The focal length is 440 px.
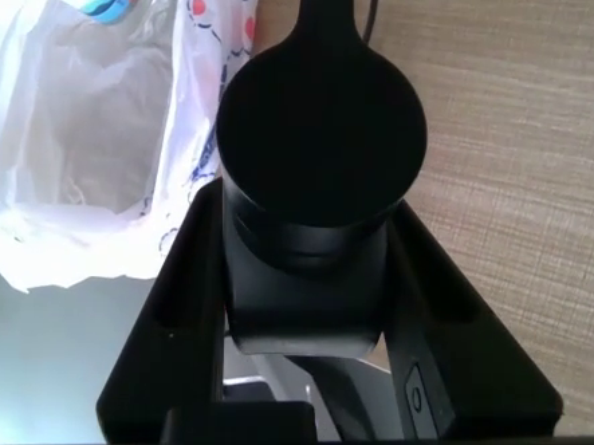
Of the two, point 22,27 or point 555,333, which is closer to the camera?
point 555,333

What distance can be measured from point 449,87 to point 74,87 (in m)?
0.349

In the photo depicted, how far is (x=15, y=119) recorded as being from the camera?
0.403 m

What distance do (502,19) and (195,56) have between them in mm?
204

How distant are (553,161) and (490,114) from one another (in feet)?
0.153

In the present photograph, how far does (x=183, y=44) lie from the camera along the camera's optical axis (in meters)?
0.296

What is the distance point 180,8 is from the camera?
29.1 centimetres

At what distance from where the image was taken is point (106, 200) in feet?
1.340

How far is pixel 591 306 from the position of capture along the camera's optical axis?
26.6cm

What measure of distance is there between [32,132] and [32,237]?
0.152 m

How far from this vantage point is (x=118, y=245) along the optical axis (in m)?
0.338

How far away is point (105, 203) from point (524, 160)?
35.1 cm

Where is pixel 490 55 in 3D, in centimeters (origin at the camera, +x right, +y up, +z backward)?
(12.4, 10.8, -29.1)

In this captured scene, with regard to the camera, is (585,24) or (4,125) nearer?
(585,24)

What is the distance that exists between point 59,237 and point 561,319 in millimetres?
355

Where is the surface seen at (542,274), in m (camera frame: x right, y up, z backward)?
(0.147, -0.031, -0.277)

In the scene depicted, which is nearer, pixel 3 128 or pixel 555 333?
pixel 555 333

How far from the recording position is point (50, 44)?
16.12 inches

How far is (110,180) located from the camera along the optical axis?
1.343 ft

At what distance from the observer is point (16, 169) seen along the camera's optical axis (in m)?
0.409

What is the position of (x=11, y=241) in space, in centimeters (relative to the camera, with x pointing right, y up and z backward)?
(-22.8, -1.6, -32.8)
